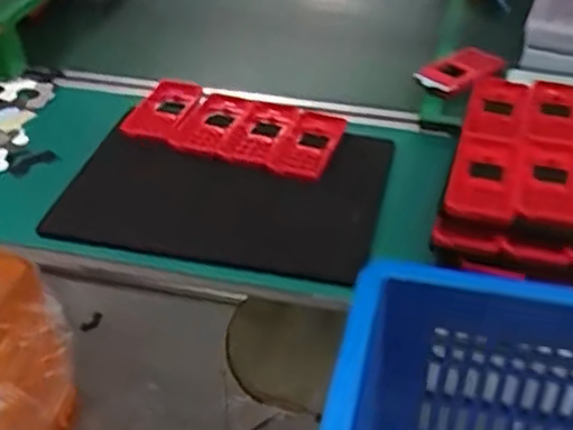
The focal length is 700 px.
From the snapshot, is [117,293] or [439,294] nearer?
[439,294]

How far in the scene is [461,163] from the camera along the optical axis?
722mm

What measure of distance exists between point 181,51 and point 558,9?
71.7cm

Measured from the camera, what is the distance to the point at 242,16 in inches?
51.62

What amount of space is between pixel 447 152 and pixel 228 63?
0.656m

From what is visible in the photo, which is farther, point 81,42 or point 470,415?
point 81,42

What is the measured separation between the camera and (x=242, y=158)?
0.821 m

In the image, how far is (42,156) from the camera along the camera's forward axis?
857 millimetres

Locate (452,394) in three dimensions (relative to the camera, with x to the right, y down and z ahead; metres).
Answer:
(0.169, 0.183, 0.703)

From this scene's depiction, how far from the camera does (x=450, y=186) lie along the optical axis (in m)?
0.701

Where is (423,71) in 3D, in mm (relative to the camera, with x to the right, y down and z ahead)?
(176, -185, 903)

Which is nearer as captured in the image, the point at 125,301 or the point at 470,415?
the point at 470,415

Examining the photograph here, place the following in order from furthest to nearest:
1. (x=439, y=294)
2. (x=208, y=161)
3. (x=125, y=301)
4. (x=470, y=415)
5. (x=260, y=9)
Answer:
(x=125, y=301) → (x=260, y=9) → (x=208, y=161) → (x=470, y=415) → (x=439, y=294)

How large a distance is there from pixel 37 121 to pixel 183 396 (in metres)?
0.707

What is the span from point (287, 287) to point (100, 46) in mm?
876

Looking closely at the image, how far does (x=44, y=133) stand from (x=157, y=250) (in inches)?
10.73

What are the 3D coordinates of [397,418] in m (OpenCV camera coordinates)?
(0.117, 0.214, 0.727)

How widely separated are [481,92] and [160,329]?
2.943 ft

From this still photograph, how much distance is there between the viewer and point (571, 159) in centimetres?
70.5

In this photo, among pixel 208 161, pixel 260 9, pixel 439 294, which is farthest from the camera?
pixel 260 9

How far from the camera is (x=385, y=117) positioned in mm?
916

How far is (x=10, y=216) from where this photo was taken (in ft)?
2.556

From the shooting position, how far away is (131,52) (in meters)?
1.396
